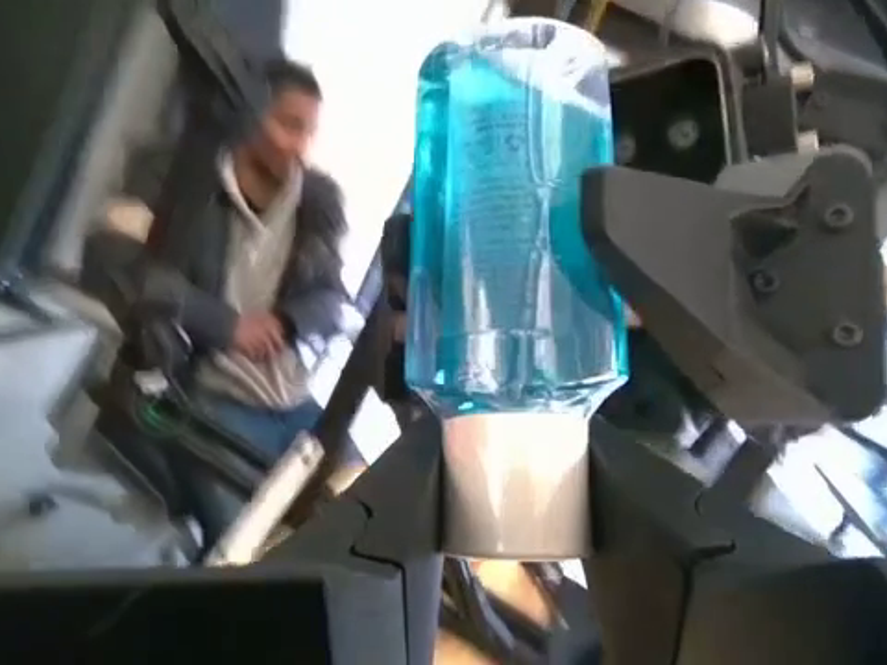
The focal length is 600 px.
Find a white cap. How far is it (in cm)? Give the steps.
Location: (514, 453)
Opposite edges: (517, 412), (517, 558)
Size in pixels = 558 - 412 = 146 px
True size ~ 1.9 cm
Depth = focal length * true size / size in pixels = 600 * 1.9 / 146 = 7.8 cm
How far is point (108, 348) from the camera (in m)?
0.661
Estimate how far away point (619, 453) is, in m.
0.085
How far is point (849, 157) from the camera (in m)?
0.123
